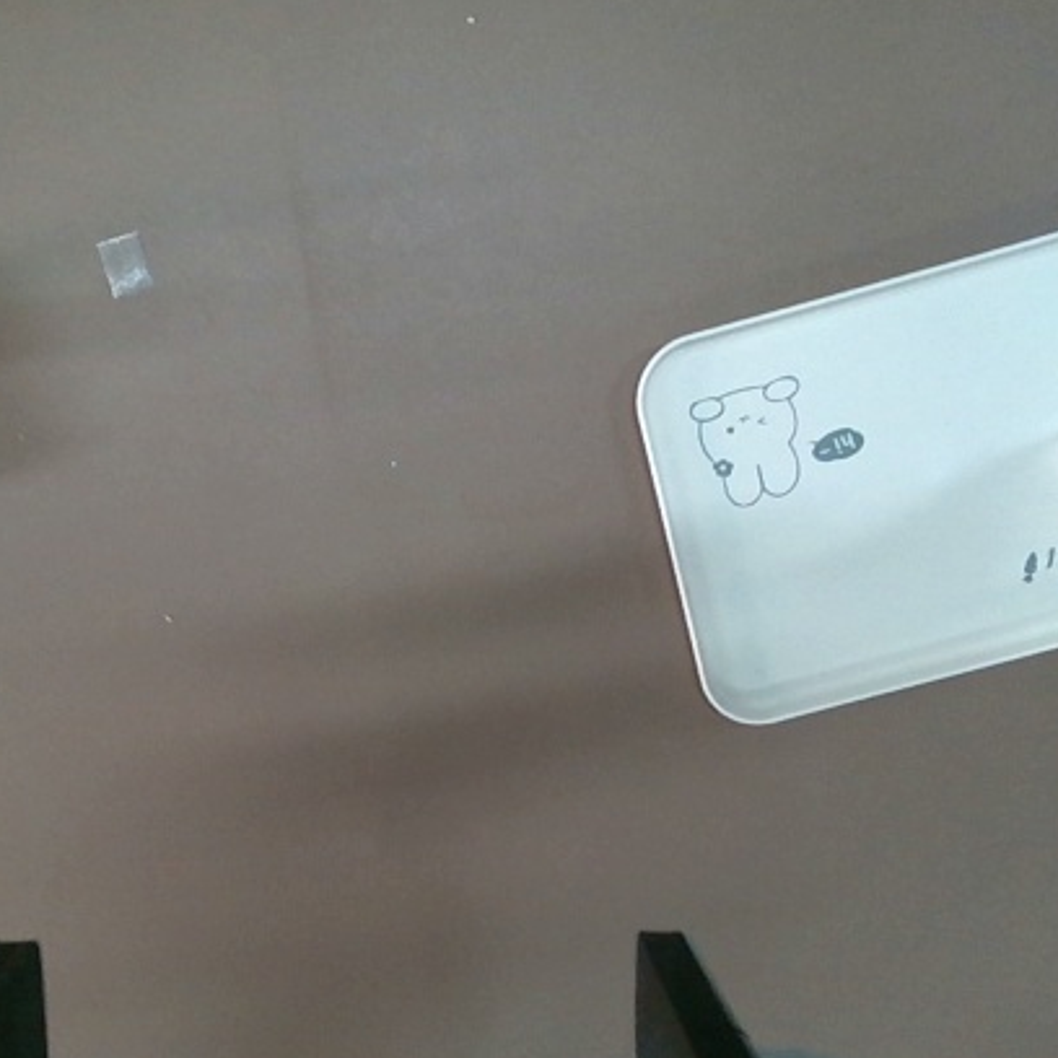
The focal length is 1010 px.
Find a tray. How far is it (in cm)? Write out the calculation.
Location: (864, 496)
Edges: (907, 276), (1008, 657)
Size in the image = sqrt((1008 - 907)^2 + (657 - 276)^2) = 394 px
Actual size: about 21.9 cm
Depth = focal length * actual size / size in the image = 1010 * 21.9 / 394 = 56.1 cm
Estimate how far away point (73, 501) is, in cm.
55.2
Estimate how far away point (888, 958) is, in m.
0.595
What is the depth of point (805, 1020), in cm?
60.2
